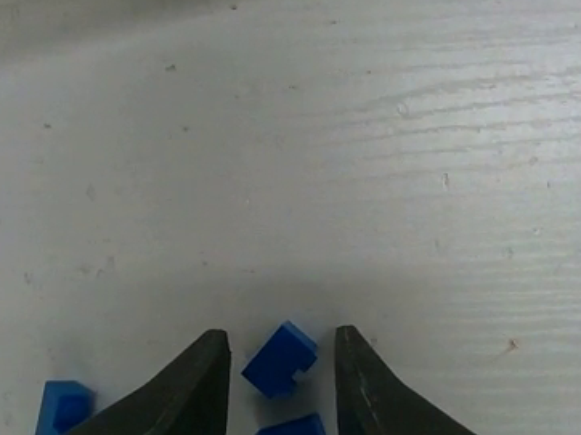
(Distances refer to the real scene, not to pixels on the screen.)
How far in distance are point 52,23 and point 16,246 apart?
0.189ft

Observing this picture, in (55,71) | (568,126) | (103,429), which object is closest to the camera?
(103,429)

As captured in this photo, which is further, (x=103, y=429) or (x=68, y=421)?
(x=68, y=421)

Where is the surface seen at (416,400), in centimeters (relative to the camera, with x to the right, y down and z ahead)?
(1.9, 2.8, 9.6)

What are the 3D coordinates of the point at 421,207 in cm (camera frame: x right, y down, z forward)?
(3.1, -0.2, 14.8)

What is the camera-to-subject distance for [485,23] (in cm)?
14.7

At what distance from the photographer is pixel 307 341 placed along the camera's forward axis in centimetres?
15.0

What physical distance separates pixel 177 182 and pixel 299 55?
0.140 feet

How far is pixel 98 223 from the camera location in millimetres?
162

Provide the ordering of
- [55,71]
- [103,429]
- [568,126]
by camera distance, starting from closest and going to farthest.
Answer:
[103,429], [568,126], [55,71]

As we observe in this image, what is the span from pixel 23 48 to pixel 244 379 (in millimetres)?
101

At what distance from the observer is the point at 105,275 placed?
16.1 cm

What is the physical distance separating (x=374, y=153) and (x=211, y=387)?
0.068 m

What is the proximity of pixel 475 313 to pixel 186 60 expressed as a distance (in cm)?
9.2

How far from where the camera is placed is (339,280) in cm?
15.1

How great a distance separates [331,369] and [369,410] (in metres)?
0.060

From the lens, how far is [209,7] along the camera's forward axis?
15.8 centimetres

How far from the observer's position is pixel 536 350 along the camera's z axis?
0.143m

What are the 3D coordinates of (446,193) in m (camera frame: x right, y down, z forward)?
(0.036, -0.005, 0.147)

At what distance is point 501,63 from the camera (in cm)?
14.6

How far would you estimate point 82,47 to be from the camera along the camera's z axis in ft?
0.536

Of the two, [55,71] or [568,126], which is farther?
[55,71]
